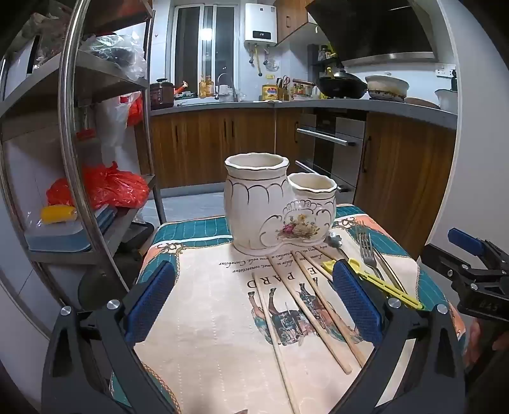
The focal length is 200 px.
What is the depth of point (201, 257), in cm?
27.6
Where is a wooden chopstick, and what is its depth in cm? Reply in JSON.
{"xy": [274, 338], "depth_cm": 16.5}
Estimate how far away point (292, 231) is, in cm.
27.7
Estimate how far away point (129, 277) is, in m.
0.566
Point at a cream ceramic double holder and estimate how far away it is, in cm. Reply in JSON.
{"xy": [271, 209], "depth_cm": 24.1}
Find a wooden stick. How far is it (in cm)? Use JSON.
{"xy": [324, 335], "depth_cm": 16.1}
